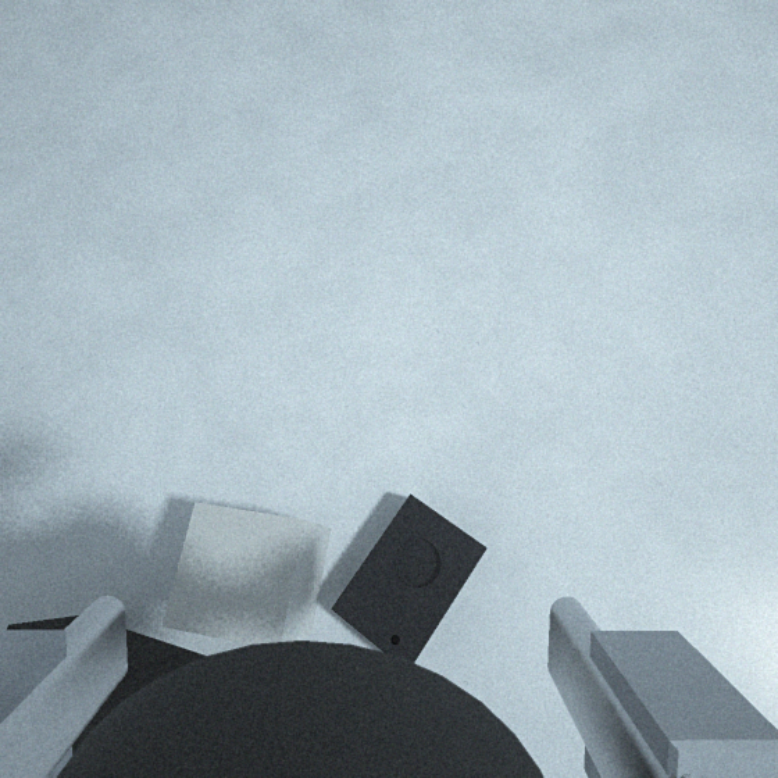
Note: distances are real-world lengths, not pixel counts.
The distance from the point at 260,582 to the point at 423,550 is 3.3 inches.
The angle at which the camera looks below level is 70 degrees.
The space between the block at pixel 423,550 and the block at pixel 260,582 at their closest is 0.5 inches.
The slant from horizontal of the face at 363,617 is 0 degrees.
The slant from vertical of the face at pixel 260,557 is 90 degrees.
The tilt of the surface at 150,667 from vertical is 2 degrees.
